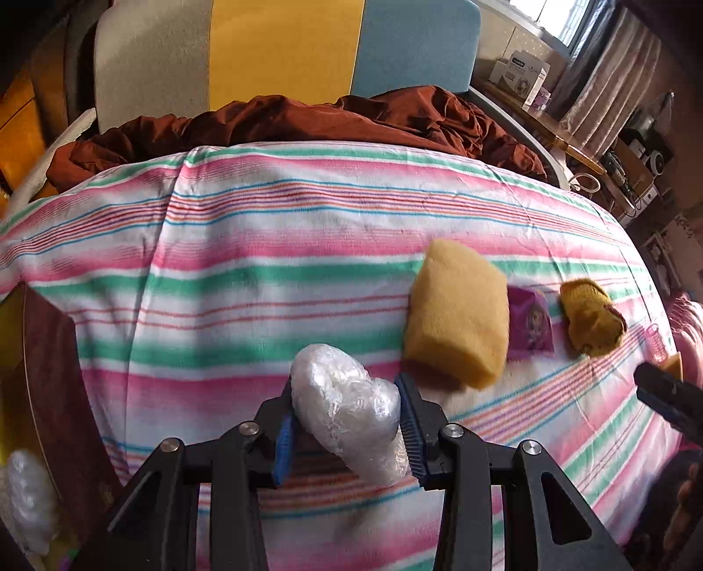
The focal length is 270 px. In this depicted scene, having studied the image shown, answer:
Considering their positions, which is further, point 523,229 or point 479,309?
point 523,229

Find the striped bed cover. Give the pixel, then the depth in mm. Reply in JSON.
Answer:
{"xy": [263, 272], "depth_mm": 148}

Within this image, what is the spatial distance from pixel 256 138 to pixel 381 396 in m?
0.254

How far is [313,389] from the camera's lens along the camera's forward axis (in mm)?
92

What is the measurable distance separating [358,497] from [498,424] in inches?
3.62

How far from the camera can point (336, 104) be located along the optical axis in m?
0.368

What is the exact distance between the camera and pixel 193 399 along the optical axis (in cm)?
11.5

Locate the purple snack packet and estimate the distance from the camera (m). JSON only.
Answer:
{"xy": [530, 325], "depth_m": 0.140}

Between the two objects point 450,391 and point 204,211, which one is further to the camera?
point 204,211

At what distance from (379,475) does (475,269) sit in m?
0.114

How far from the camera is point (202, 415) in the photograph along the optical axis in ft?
0.368

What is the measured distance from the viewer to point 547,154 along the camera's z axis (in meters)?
0.443

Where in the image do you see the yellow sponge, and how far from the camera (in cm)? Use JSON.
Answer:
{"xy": [457, 316], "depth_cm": 12.0}

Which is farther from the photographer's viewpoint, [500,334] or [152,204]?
[152,204]

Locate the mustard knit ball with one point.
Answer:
[590,318]

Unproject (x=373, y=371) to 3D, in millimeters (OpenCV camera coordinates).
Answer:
(12, 33, 136)

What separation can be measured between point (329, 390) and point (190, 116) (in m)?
0.785

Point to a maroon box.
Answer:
[48,395]

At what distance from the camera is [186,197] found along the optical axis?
0.552 feet

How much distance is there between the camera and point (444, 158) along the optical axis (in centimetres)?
25.7

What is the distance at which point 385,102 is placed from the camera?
0.330 meters

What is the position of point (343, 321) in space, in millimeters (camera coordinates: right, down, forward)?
(-3, 8, 146)
